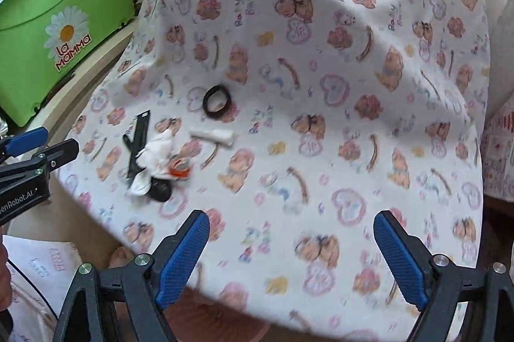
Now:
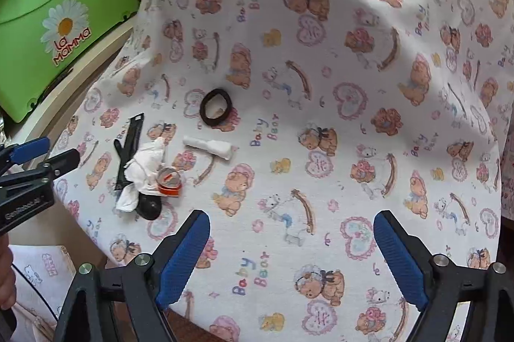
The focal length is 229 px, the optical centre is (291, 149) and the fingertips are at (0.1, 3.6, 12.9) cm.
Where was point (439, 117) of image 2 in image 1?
[414, 100]
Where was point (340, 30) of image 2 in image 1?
[323, 30]
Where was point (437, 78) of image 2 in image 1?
[410, 66]
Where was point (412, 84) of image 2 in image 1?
[386, 72]
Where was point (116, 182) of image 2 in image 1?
[127, 171]
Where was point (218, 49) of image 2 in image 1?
[217, 51]
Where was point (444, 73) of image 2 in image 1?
[417, 62]
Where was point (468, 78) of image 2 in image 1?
[442, 66]
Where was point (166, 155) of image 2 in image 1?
[174, 145]
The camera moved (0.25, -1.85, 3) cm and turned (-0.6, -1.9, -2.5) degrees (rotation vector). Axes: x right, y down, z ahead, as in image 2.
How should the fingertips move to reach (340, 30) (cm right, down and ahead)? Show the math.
Same point in image 1: (323, 30)
Lens distortion: too large to triangulate
Depth ≈ 15.9 cm
Right of the camera ≈ 3.8 cm
Down from the camera ≈ -9.4 cm
Offset = (right, down, depth) - fingertips = (3.8, -9.4, 15.9) - (0.1, 3.6, 12.9) = (3.7, -13.0, 3.0) cm
If I closed now, would that point be between the fingertips? no
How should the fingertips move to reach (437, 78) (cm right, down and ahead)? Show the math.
Same point in image 1: (410, 66)
Lens distortion: too large to triangulate
Depth ≈ 16.6 cm
Right of the camera ≈ 13.0 cm
Down from the camera ≈ -6.3 cm
Offset = (right, down, depth) - fingertips = (13.0, -6.3, 16.6) - (0.1, 3.6, 12.9) = (12.9, -9.9, 3.7) cm
If I closed now, would that point be between the fingertips? no
